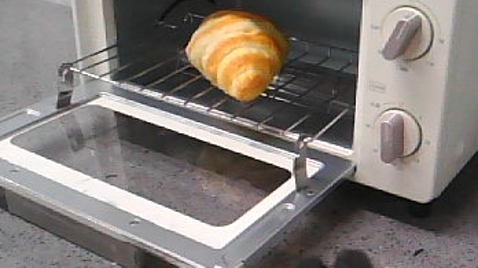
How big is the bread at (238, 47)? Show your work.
Physical size ≈ 7.1 cm
Edges: (213, 82), (263, 16)
Size in pixels = √((263 - 213)² + (82 - 16)²) = 83 px
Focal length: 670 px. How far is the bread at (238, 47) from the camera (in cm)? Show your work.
Distance = focal length × physical size / size in pixels = 670 × 7.1 / 83 = 57.3 cm
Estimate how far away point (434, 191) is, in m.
0.497
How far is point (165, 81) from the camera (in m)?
0.649
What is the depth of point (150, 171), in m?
0.571
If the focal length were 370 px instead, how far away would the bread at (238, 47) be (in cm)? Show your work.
Distance = focal length × physical size / size in pixels = 370 × 7.1 / 83 = 31.7 cm
